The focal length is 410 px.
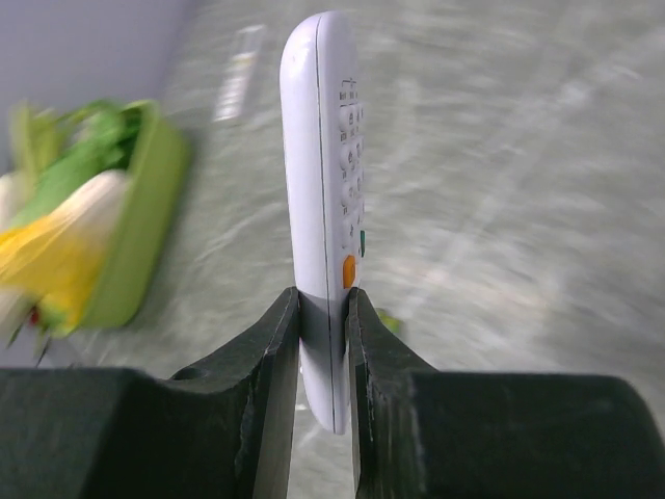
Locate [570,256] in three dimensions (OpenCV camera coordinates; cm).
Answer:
(15.0, 0.6, 26.3)

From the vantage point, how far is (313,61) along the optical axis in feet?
0.35

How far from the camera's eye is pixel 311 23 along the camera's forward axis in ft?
0.36

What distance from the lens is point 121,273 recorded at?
1.785 ft

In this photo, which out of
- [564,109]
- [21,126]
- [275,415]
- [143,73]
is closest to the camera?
[275,415]

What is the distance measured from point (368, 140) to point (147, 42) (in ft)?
2.07

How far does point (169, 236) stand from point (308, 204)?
535mm

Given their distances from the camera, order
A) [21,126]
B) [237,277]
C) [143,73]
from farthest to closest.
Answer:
[143,73] → [21,126] → [237,277]

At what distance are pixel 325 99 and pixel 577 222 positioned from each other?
0.23 meters

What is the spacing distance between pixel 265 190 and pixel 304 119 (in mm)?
385

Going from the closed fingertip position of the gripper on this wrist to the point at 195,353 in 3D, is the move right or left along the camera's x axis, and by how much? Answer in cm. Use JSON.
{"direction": "left", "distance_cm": 16.4}

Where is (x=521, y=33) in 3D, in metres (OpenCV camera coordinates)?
(0.150, -0.177, 0.335)

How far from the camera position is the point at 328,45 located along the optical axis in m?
0.11

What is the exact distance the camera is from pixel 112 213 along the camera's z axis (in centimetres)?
52.8

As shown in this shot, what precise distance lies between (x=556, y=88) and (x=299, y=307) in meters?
0.28

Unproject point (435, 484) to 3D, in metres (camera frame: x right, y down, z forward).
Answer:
(0.007, 0.017, 0.028)

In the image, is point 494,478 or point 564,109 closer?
point 494,478

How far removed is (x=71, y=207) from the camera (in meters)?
0.51

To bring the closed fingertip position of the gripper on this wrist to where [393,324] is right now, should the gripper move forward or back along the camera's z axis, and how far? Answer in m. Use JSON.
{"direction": "forward", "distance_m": 0.175}

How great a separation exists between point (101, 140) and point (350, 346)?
60.3 centimetres

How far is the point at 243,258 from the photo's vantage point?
0.47 m

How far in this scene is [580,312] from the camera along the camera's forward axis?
25.1 centimetres

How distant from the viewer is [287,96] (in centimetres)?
11.3

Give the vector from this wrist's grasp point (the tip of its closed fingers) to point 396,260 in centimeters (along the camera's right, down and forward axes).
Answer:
(5.3, -0.7, 19.6)

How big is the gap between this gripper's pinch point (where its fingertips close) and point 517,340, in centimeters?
17.6

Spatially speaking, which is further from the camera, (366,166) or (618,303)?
(366,166)
